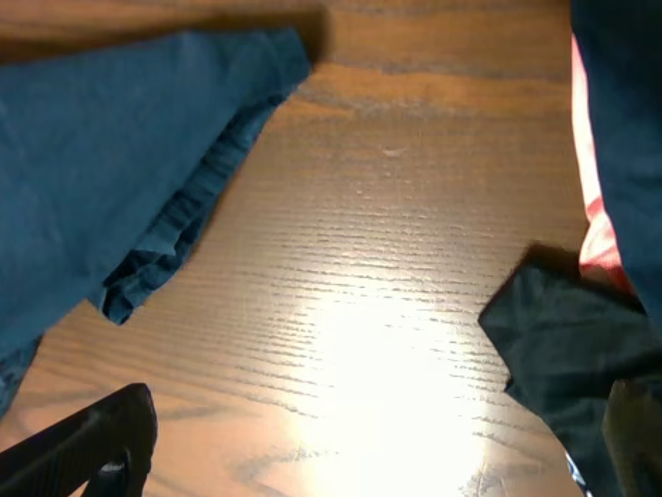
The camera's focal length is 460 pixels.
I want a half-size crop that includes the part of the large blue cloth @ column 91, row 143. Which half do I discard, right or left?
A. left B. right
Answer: B
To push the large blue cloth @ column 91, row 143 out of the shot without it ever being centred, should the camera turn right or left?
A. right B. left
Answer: A
